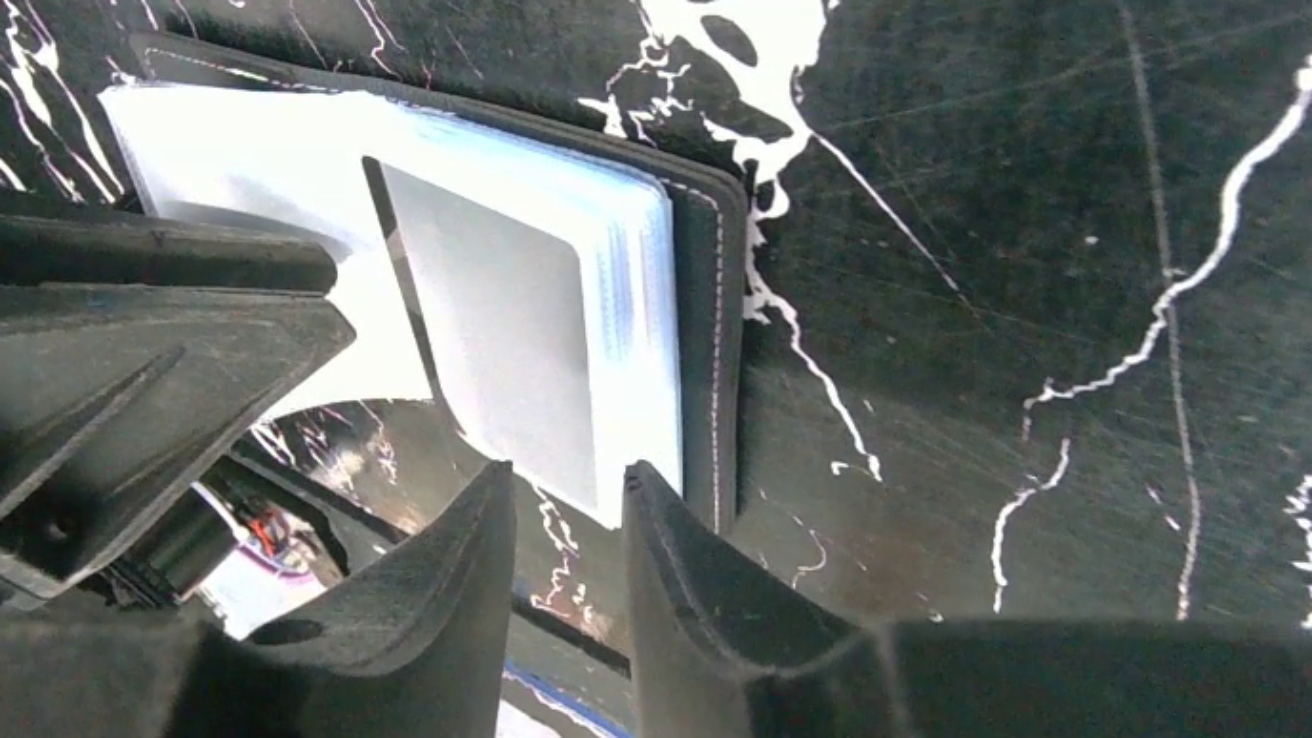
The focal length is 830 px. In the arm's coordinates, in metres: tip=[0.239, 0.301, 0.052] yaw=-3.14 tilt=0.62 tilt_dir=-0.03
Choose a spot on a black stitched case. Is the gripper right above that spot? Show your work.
Black stitched case: pixel (178, 60)
Where the gripper would land: (635, 391)
Gap right in the image ≈ -0.133 m
Gap up in the image ≈ 0.025 m
Image right, in the arm's axes = (cos(yaw), sin(yaw)) = (cos(-3.14), sin(-3.14)) = (-1.000, -0.002)
Image up, in the arm's axes = (-sin(yaw), cos(yaw)) = (0.002, -1.000)
Move = gap right * image right + gap up * image up = -0.133 * (-1.000, -0.002) + 0.025 * (0.002, -1.000) = (0.133, -0.025) m
Goal = tip + move = (0.239, 0.301) + (0.133, -0.025) = (0.372, 0.276) m
Distance to move = sqrt(0.133^2 + (-0.025)^2) = 0.135 m
Lined up (within 0.02 m)? 0.135 >= 0.02, so no
